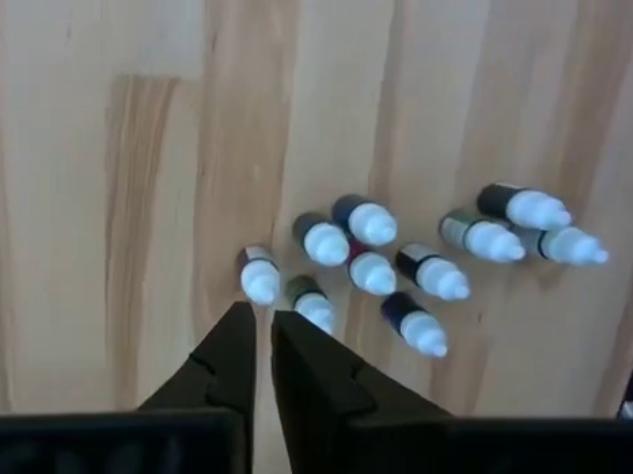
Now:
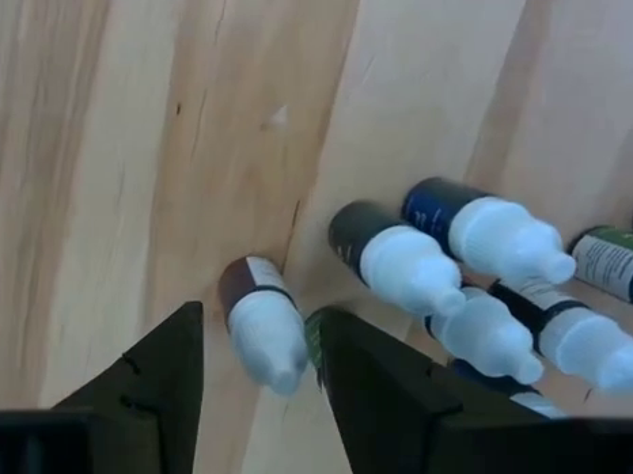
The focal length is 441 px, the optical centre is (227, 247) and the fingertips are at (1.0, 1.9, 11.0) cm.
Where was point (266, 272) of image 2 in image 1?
[257, 252]
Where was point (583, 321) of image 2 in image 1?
[433, 263]
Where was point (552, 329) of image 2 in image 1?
[419, 270]
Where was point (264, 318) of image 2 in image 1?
[257, 274]
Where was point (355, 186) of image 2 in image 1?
[303, 204]
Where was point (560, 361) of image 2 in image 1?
[425, 287]
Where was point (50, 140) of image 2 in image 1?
[138, 199]
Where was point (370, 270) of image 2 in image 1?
[308, 248]
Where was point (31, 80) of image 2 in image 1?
[127, 170]
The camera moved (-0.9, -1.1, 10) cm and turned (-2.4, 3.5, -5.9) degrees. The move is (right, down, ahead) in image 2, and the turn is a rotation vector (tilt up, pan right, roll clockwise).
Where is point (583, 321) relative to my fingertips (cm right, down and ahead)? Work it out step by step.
Same point in image 1: (433, 263)
Lens distortion: small
Without the rotation = (433, 263) rotated by (2.4, -3.5, 5.9) degrees = (399, 264)
Disparity in x = 399 - 583 = -184 px
Pixels from centre = 399 - 227 = 172 px
Depth = (focal length × move right - pixels from centre × move ahead) / disparity = (441 × (-0.9) - 172 × 10) / (-184) = (-396.9 - 1720) / (-184) = -2116.9 / (-184) = 11.5 cm
Right of the camera = (x - centre x) × depth / focal length = (583 - 227) × 11.5 / 441 = 9.3 cm
Down from the camera = (y - centre y) × depth / focal length = (321 - 247) × 11.5 / 441 = 1.9 cm
From the fingertips = (right, down, depth) - fingertips = (9.3, 1.9, 11.5) - (1.0, 1.9, 11.0) = (8.3, 0.0, 0.5) cm
If I closed now, would that point be between the fingertips? no
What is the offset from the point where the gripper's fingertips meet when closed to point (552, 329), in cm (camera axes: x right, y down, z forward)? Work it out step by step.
Same point in image 1: (419, 270)
Lens distortion: small
Without the rotation = (419, 270) rotated by (2.4, -3.5, 5.9) degrees = (385, 269)
Disparity in x = 385 - 552 = -167 px
Pixels from centre = 385 - 227 = 158 px
Depth = (focal length × move right - pixels from centre × move ahead) / disparity = (441 × (-0.9) - 158 × 10) / (-167) = (-396.9 - 1580) / (-167) = -1976.9 / (-167) = 11.8 cm
Right of the camera = (x - centre x) × depth / focal length = (552 - 227) × 11.8 / 441 = 8.7 cm
Down from the camera = (y - centre y) × depth / focal length = (329 - 247) × 11.8 / 441 = 2.2 cm
From the fingertips = (right, down, depth) - fingertips = (8.7, 2.2, 11.8) - (1.0, 1.9, 11.0) = (7.7, 0.3, 0.8) cm
If I closed now, would that point be between the fingertips? no
